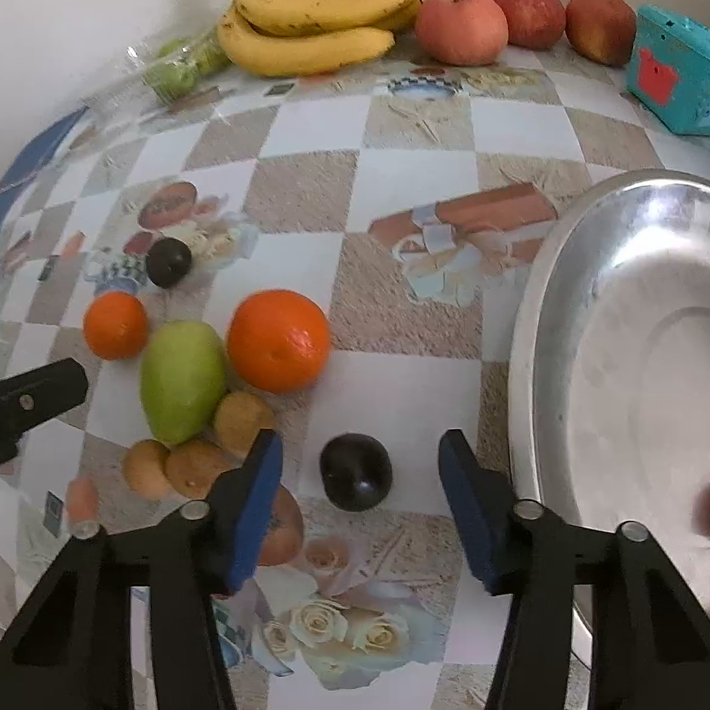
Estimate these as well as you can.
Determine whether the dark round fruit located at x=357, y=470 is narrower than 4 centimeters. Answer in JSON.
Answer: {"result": true}
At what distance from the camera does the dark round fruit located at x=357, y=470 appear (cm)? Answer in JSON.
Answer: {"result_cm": 11.6}
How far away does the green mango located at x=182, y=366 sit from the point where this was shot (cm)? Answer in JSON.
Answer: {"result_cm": 13.0}
